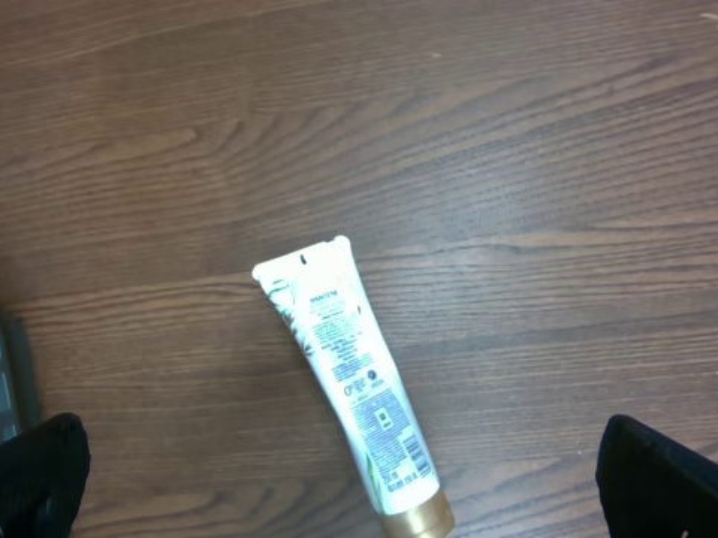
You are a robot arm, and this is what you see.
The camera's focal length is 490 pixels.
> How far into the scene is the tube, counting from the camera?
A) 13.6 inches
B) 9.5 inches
A
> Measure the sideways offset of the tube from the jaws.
0.8 inches to the left
